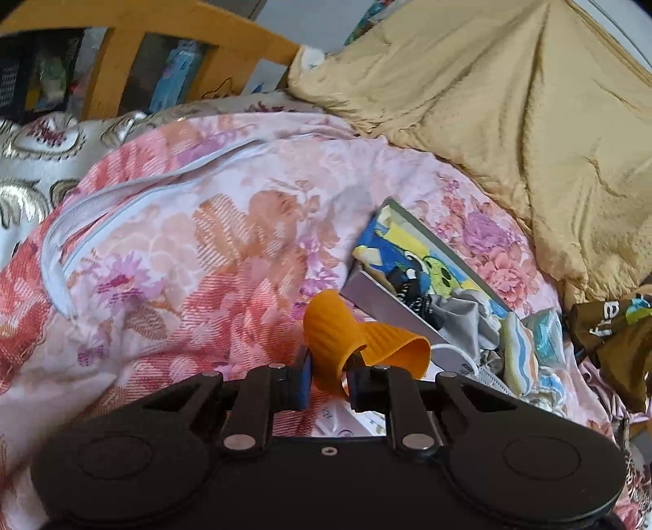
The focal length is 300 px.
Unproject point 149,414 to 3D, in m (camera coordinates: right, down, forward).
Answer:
(-0.046, 0.034, 0.063)

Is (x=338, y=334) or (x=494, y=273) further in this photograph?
(x=494, y=273)

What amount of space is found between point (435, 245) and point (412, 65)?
65.7 cm

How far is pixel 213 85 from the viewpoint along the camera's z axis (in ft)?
1.279

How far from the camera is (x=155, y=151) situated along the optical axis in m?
0.158

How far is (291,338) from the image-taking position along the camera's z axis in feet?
0.683

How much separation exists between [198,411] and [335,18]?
1387mm

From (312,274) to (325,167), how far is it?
0.358ft

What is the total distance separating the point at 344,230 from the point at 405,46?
2.785ft

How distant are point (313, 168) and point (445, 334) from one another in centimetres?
22.2

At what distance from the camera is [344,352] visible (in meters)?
0.133

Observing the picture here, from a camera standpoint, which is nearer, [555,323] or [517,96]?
[555,323]

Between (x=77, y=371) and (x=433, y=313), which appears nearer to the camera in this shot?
(x=77, y=371)

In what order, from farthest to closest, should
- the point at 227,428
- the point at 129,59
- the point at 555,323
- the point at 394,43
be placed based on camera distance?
1. the point at 394,43
2. the point at 555,323
3. the point at 129,59
4. the point at 227,428

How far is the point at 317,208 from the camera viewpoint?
23.6 cm

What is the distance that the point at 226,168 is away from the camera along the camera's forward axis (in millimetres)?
179

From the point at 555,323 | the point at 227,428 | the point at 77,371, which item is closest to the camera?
the point at 227,428

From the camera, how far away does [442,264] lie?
503 mm

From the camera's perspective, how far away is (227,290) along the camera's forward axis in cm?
15.0

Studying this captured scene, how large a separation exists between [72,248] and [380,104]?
761 millimetres

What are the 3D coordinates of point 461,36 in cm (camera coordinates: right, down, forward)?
(44.5, -82.5, 70.8)

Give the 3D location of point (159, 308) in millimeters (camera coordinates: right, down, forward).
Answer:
(-71, 11, 113)

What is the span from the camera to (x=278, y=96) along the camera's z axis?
51.1 centimetres
